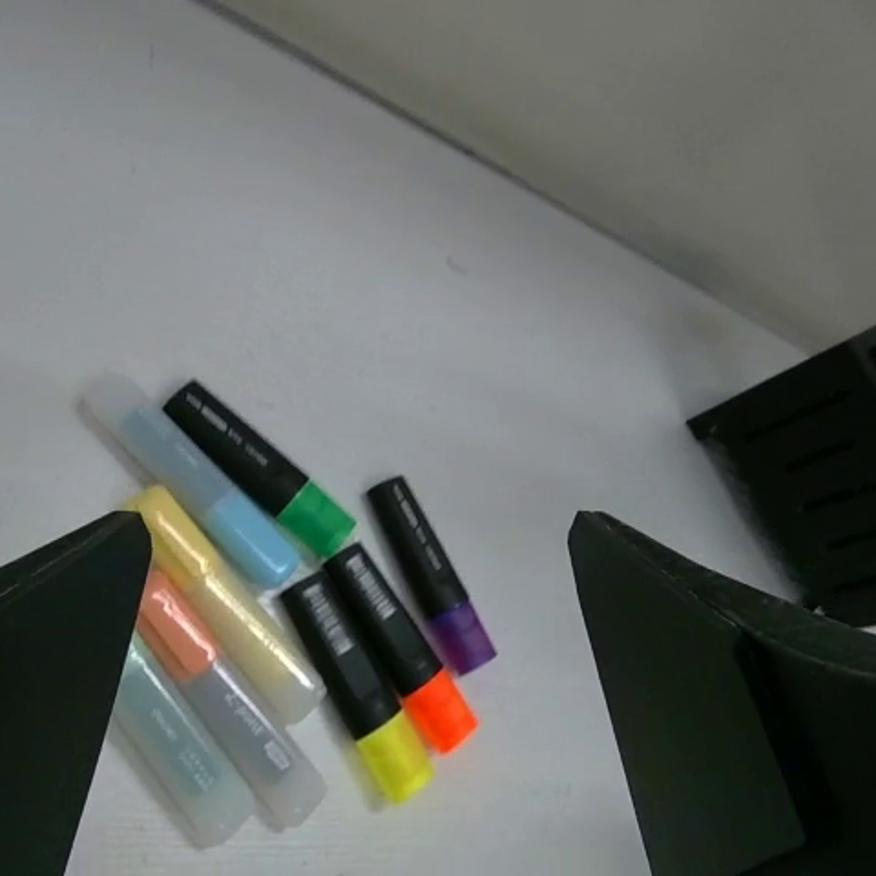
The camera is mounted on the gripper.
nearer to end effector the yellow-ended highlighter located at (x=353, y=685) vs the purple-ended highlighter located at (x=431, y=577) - The yellow-ended highlighter
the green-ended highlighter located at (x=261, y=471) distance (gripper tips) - 0.19 m
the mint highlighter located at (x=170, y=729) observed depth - 0.27 m
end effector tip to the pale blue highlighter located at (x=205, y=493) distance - 0.18 m
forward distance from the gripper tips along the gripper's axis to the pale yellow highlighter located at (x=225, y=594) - 0.06 m
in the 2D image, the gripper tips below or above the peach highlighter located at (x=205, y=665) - Above
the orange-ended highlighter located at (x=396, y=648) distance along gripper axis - 0.05 m
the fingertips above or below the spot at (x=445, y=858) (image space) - Above
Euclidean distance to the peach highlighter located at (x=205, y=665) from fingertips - 0.17 m
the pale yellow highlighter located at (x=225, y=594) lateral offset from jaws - Left: 0.06 m
